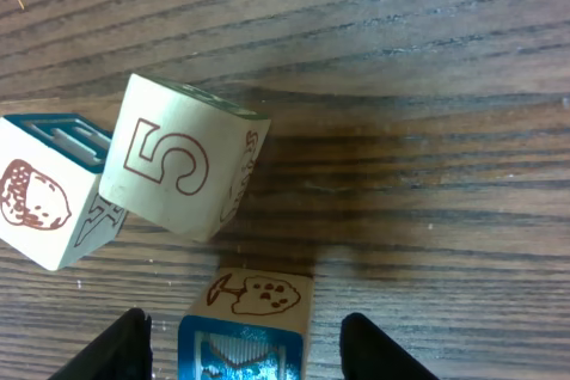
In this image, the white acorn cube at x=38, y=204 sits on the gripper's left.
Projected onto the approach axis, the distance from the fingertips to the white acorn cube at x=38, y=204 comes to 1.5 centimetres.
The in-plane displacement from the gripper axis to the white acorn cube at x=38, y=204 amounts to 5.4 centimetres to the left and 2.7 centimetres up.
